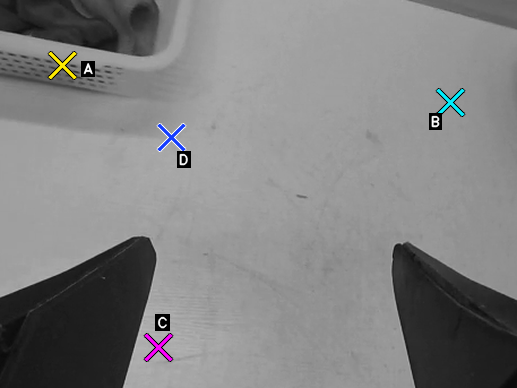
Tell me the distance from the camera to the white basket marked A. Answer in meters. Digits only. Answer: 0.421
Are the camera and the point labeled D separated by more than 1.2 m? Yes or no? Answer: no
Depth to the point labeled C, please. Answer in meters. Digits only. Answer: 0.395
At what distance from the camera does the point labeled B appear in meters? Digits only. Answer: 0.595
